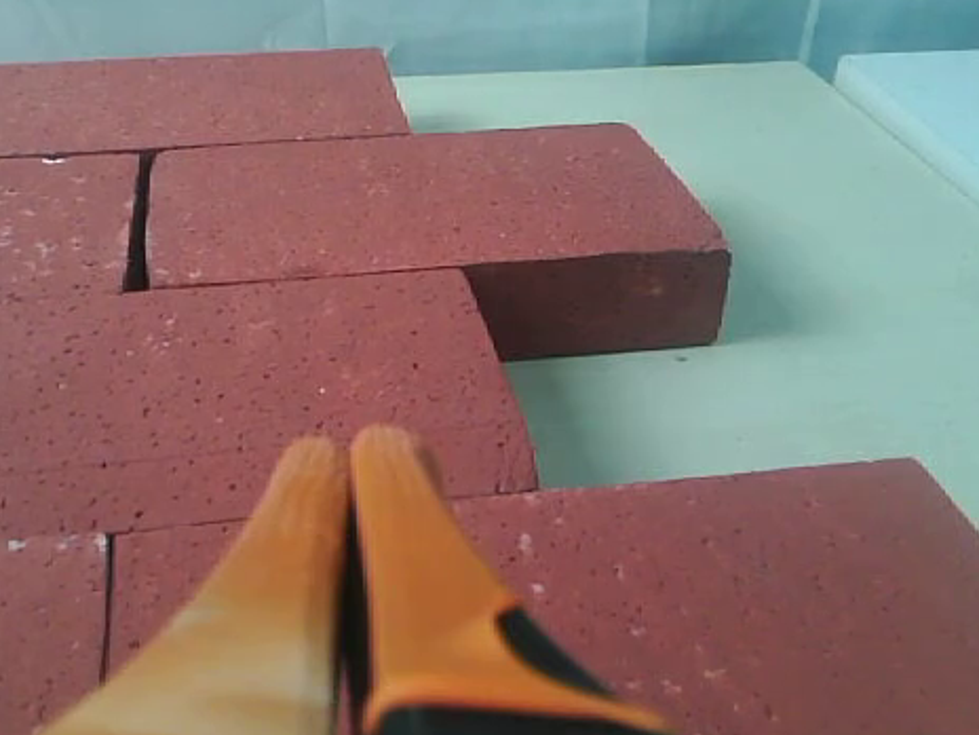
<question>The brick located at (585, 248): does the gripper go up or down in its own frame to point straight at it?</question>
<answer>Down</answer>
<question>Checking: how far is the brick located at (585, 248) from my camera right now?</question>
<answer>Approximately 41.6 cm</answer>
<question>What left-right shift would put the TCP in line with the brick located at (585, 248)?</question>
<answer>Right 9.4 cm</answer>
